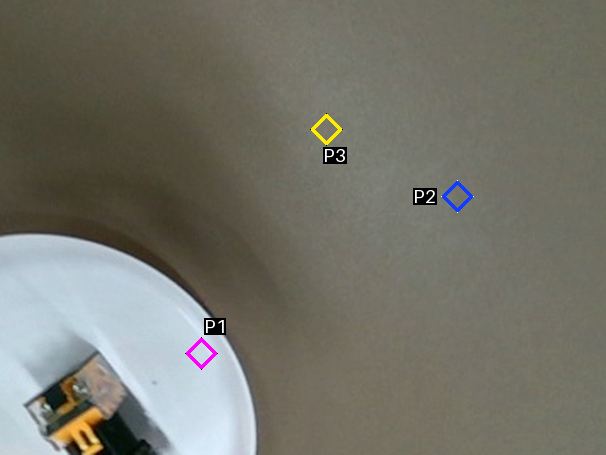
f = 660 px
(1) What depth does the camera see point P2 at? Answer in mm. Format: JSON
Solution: {"value_mm": 293}
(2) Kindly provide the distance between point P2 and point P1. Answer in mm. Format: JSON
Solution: {"value_mm": 131}
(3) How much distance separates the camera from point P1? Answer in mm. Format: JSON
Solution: {"value_mm": 291}
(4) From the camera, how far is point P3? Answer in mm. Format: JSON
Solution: {"value_mm": 282}
